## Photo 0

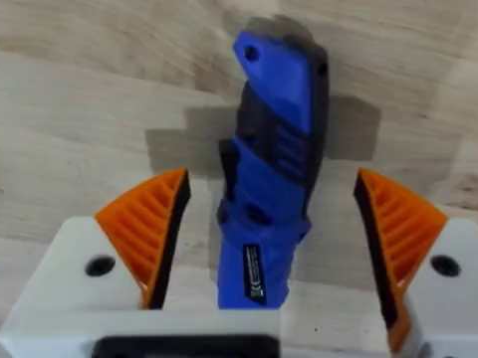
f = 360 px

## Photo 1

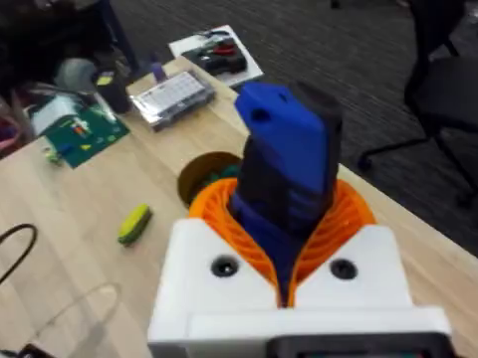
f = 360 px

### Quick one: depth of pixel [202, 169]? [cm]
79.3

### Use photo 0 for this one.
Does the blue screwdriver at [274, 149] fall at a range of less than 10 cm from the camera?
no

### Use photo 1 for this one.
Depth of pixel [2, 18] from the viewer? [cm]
289.0

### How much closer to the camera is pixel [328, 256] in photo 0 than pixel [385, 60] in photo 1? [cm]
244.0

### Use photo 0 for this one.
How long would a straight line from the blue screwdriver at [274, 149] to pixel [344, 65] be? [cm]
6.5

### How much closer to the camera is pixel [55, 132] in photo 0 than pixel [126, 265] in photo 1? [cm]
54.9

